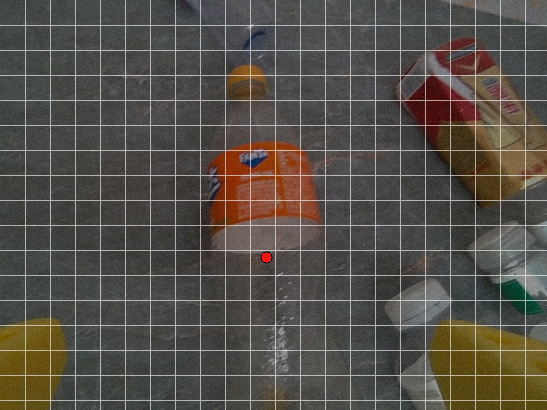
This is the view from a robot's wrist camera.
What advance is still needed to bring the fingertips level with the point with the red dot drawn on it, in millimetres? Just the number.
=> 96
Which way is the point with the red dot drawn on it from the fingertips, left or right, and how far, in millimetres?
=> right by 10
